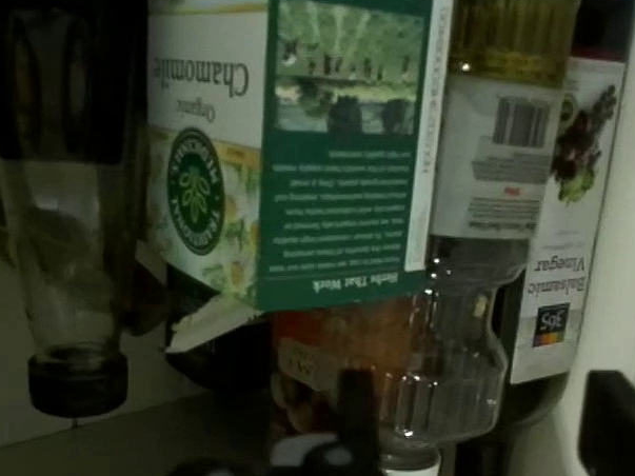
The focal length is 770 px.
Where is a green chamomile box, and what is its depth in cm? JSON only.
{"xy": [298, 33], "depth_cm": 21.5}
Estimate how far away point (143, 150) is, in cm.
28.2
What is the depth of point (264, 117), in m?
0.218
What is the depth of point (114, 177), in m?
0.281
